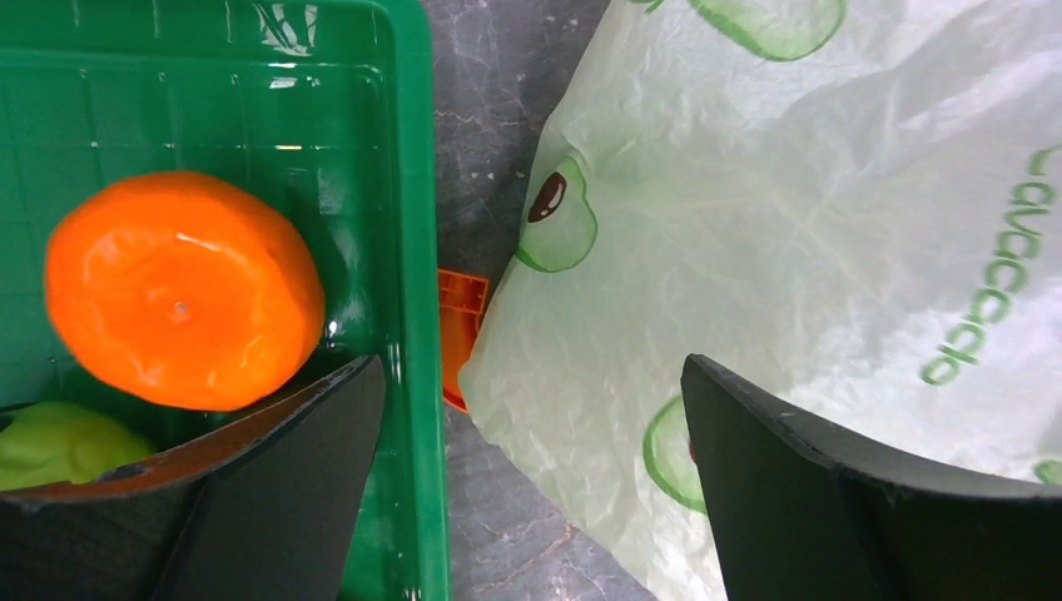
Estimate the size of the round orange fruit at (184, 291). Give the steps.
Physical size ≈ 7.8 cm
Edges: (184, 172), (184, 407)
Size in the image = 407 − 172 = 235 px
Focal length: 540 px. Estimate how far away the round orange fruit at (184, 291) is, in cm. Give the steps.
Distance = focal length × physical size / size in the image = 540 × 7.8 / 235 = 17.9 cm
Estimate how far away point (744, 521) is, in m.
0.107
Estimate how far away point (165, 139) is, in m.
0.210
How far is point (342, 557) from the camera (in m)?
0.118
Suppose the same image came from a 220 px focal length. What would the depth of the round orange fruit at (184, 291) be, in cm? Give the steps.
Distance = focal length × physical size / size in the image = 220 × 7.8 / 235 = 7.3 cm
